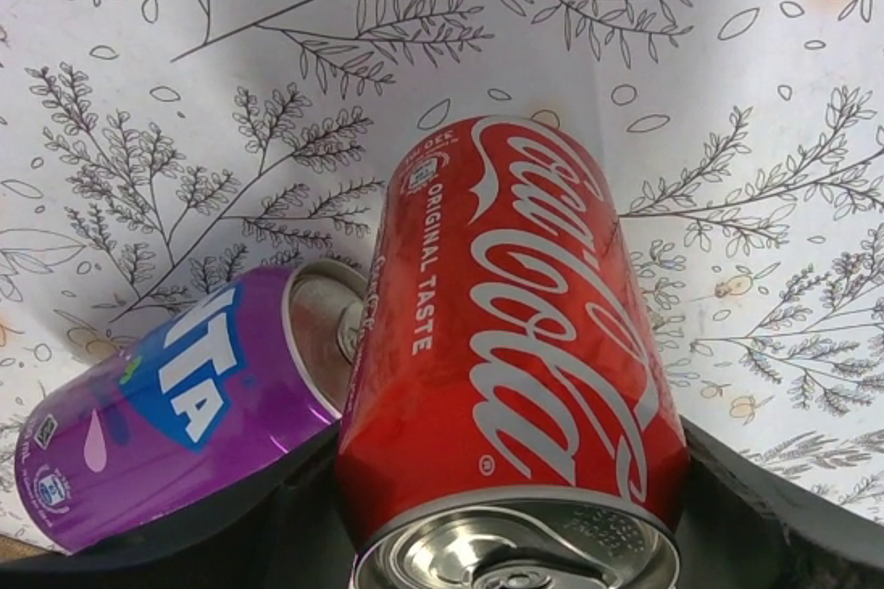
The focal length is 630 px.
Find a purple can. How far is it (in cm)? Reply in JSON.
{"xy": [236, 381], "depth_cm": 15.7}
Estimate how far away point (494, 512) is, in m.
0.09
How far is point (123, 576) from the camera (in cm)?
5.7
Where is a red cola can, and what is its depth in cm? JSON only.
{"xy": [515, 462], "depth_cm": 9.3}
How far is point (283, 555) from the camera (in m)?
0.09
